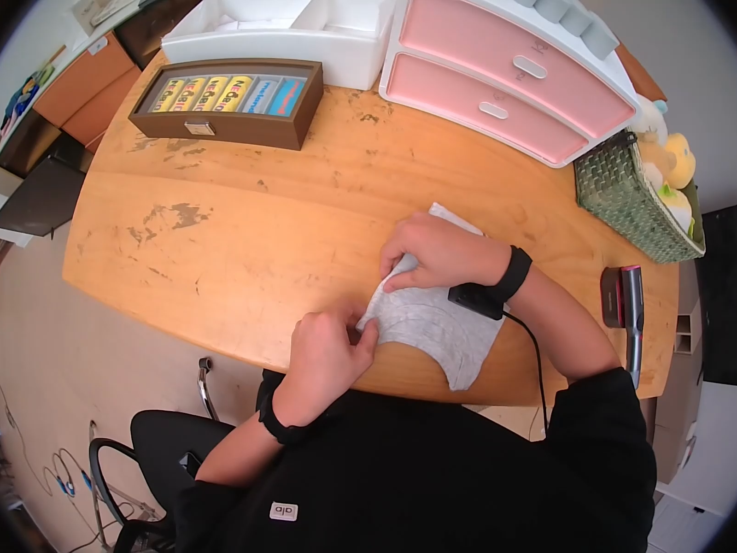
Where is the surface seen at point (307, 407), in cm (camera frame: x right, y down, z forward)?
(-6.1, 13.1, 25.8)

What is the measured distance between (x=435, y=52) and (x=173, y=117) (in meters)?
0.376

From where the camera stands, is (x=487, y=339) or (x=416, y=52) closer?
(x=416, y=52)

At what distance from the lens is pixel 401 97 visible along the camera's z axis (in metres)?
0.374

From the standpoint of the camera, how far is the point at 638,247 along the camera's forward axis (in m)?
0.413

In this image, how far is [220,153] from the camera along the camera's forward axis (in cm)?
35.7

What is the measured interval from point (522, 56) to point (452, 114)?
0.165 m

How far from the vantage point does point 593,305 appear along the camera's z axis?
1.328 feet

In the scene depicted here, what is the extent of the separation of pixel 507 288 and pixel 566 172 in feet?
1.136

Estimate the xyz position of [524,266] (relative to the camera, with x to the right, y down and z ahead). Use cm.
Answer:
(16.3, -1.0, 26.5)

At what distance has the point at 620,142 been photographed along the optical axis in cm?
28.5

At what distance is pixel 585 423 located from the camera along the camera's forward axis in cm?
54.2

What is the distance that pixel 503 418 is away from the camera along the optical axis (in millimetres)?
1098

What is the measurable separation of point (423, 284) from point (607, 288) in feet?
1.308

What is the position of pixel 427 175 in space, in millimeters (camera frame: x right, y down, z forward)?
(85, -147, 389)

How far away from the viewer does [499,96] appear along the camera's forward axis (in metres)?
0.316

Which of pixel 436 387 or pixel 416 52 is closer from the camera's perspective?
pixel 416 52

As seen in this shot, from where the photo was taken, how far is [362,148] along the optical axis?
379 mm

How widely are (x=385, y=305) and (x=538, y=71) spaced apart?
0.367m

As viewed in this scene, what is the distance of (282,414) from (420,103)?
460mm

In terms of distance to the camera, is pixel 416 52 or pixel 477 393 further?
pixel 477 393
